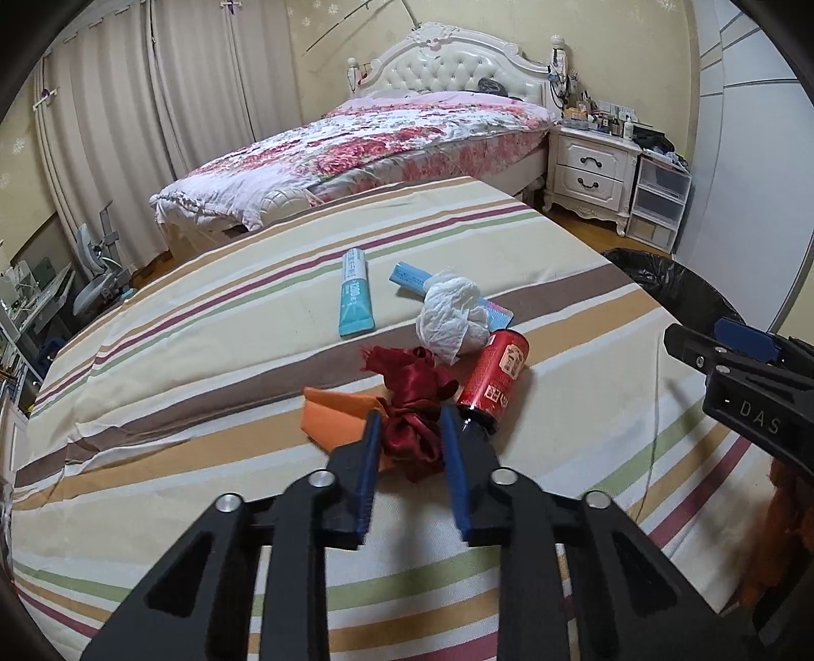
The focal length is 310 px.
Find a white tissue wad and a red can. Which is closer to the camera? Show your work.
White tissue wad: pixel (451, 318), depth ~ 16.3 cm
Red can: pixel (496, 374), depth ~ 14.2 cm
Comparison: 14.2 < 16.3
Answer: red can
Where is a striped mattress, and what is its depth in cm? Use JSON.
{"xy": [204, 366], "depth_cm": 19.9}
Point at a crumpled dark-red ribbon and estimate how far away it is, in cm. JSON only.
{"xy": [415, 402], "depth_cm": 12.7}
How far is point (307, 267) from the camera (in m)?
0.271
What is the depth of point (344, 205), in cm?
35.9
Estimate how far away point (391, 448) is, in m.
0.117
